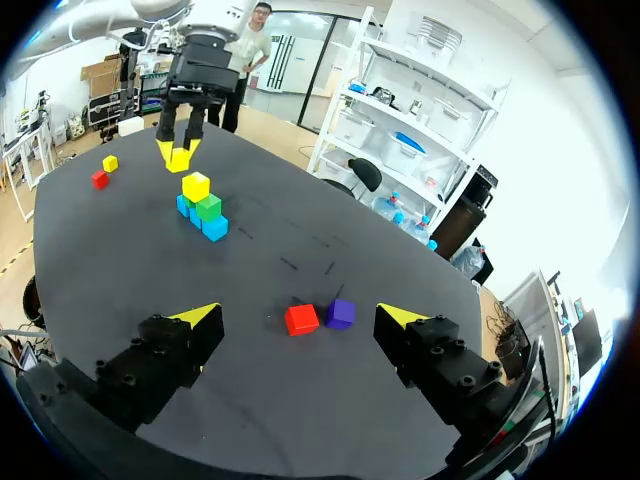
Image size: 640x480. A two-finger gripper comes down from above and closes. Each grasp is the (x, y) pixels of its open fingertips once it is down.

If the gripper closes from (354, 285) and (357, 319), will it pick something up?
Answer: No

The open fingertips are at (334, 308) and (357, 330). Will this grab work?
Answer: No

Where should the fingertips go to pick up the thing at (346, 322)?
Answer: [[334, 339], [338, 298]]

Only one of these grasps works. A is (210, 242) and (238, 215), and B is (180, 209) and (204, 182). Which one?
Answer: B

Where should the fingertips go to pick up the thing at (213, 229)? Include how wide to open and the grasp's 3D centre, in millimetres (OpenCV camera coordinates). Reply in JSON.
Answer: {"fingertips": [[181, 187], [223, 209]], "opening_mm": 89, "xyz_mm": [-157, -52, 287]}

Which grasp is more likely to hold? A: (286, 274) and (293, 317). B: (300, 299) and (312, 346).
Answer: B

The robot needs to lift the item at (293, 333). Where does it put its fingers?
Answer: [[289, 301], [302, 347]]

